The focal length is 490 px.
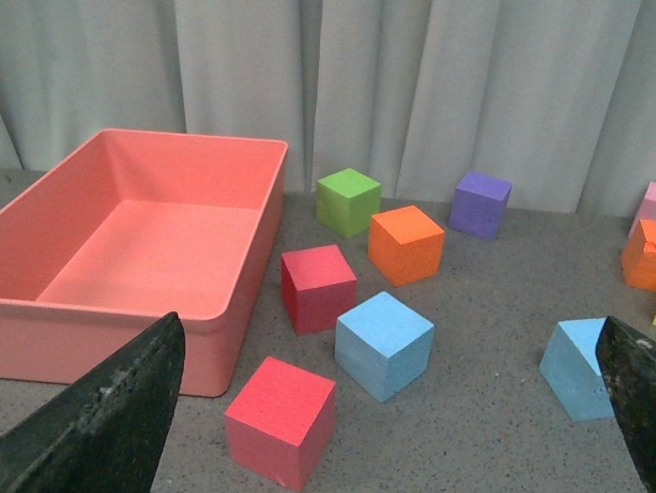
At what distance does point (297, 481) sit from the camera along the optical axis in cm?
34.9

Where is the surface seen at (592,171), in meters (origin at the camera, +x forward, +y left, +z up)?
(0.683, -0.374, 0.107)

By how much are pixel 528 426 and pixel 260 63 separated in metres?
0.517

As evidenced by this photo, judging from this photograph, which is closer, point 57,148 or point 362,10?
point 362,10

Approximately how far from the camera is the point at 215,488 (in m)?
0.359

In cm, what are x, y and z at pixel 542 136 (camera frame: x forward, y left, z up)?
(64.2, -28.5, 14.6)

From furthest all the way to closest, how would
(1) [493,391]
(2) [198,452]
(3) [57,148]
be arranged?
1. (3) [57,148]
2. (1) [493,391]
3. (2) [198,452]

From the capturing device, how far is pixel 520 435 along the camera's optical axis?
40.4 cm

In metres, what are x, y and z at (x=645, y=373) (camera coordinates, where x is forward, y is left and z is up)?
(0.083, -0.055, -0.022)

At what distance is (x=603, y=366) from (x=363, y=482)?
1.026ft

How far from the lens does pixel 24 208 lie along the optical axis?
0.490 meters

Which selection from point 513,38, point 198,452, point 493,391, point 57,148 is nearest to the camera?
point 198,452

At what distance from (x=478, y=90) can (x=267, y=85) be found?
0.274 m

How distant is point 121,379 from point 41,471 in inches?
0.69

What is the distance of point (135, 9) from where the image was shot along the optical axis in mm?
618

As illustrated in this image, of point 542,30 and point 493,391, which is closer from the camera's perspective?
point 493,391

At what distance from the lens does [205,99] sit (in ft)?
2.217

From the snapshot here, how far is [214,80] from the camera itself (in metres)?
0.659

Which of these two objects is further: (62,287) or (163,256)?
(163,256)

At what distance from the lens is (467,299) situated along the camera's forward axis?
0.546 meters

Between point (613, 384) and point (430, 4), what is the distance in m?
0.595

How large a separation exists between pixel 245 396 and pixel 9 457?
0.303m

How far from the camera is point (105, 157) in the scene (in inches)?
25.01
